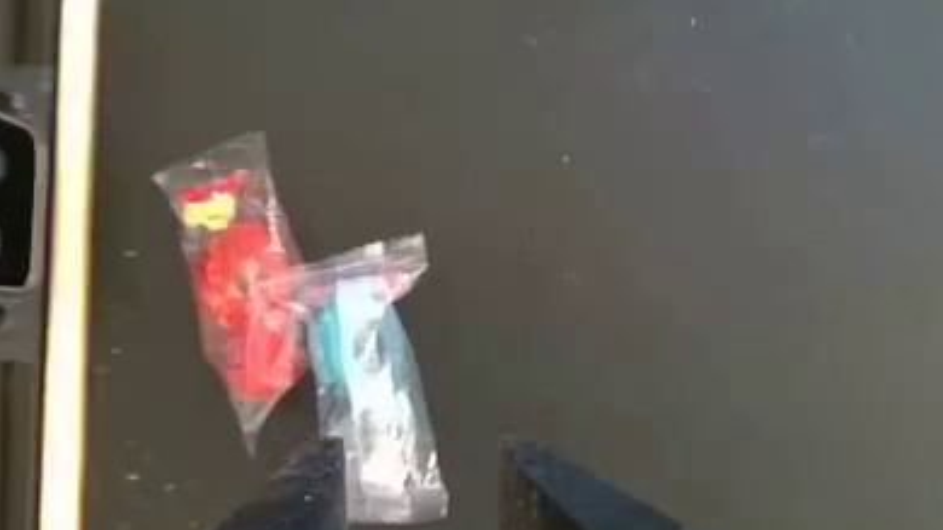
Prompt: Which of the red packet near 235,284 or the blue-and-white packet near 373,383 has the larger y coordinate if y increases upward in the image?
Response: The red packet.

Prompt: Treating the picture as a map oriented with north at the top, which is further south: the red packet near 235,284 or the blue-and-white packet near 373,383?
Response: The blue-and-white packet.

